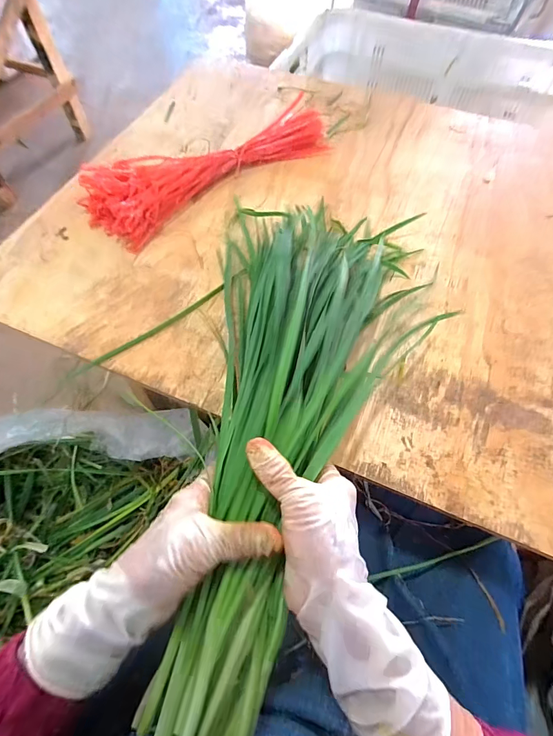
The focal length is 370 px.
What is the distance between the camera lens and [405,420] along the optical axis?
34.5 cm

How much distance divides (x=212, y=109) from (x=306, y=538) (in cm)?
63.8

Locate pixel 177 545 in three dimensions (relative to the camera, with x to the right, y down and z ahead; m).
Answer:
(-0.062, 0.112, 0.230)

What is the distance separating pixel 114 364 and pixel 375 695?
0.339 m

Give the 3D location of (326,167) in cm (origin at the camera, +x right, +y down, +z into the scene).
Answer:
(7.1, -28.0, 51.2)

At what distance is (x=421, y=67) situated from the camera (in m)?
0.906

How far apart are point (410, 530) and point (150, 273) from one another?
1.369ft

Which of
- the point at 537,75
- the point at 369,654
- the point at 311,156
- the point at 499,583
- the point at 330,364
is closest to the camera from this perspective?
the point at 369,654

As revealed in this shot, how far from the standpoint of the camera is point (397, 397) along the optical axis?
35.7 cm

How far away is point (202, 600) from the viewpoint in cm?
24.8

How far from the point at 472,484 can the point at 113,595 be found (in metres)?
0.290

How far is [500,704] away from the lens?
0.326m

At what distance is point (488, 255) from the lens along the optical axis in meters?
0.435

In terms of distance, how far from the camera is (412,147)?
1.742 feet

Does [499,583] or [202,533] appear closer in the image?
[202,533]

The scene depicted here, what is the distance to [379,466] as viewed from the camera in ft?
1.072

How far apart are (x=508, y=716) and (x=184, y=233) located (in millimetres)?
605

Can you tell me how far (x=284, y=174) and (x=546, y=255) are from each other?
347mm

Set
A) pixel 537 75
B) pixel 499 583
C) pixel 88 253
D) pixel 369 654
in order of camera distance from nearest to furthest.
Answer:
1. pixel 369 654
2. pixel 499 583
3. pixel 88 253
4. pixel 537 75

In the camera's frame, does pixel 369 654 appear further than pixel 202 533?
No

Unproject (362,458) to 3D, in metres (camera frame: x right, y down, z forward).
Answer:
(0.079, 0.082, 0.330)

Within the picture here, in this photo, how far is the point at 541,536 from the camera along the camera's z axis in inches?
11.71

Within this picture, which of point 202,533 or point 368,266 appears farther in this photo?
point 368,266
